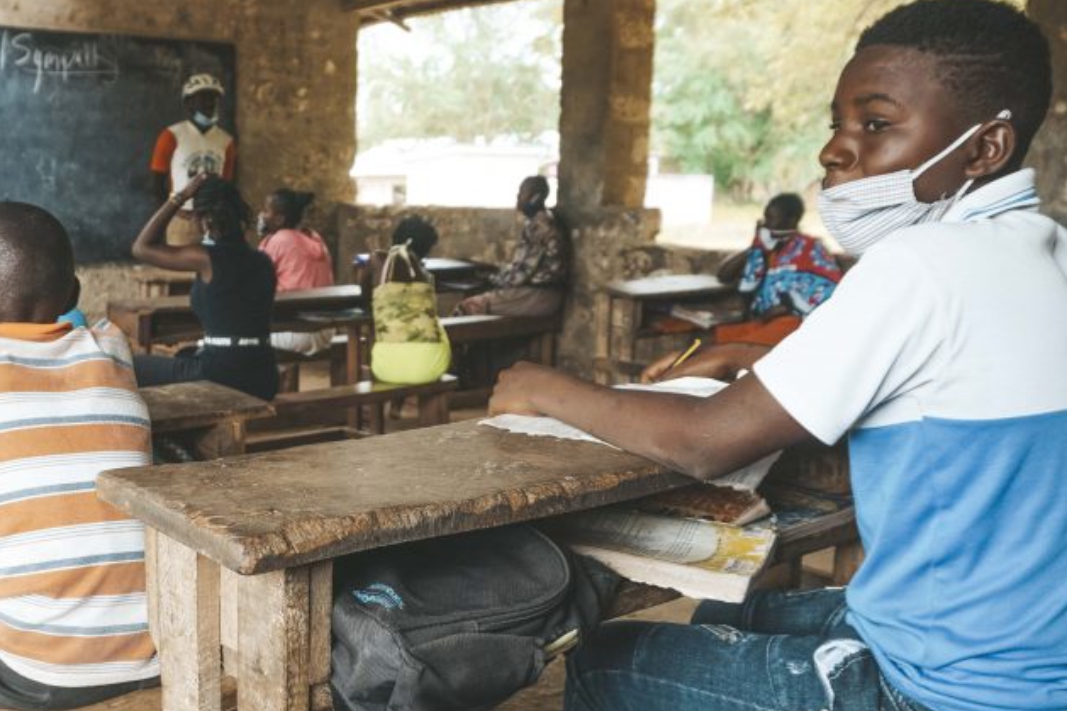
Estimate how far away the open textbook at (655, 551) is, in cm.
158.4
